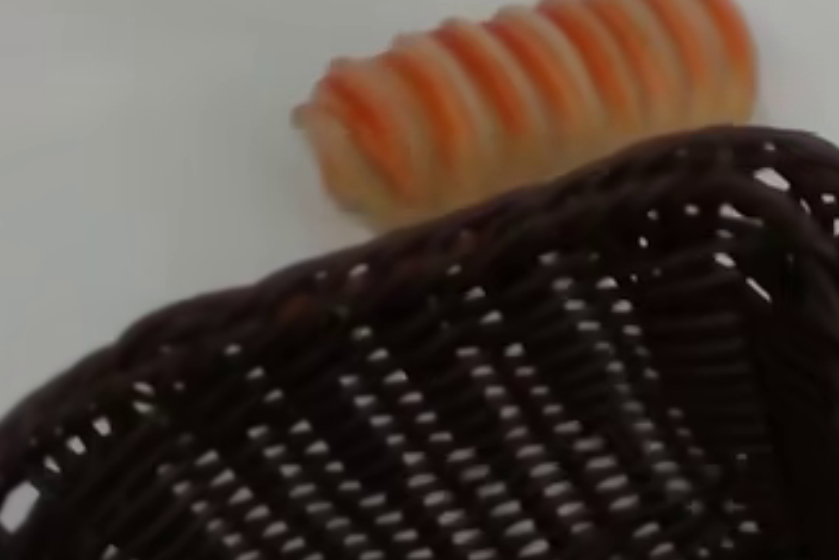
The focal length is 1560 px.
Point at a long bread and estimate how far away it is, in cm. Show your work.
Pixel: (530, 83)
Edges: (314, 157), (746, 27)
Size in the image = sqrt((746 - 314)^2 + (157 - 27)^2) = 451 px
Physical size ≈ 14.3 cm
Depth = focal length * physical size / size in the image = 1560 * 14.3 / 451 = 49.5 cm
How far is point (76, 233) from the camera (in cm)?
48.3
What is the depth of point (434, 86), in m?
0.470
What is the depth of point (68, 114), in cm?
51.0
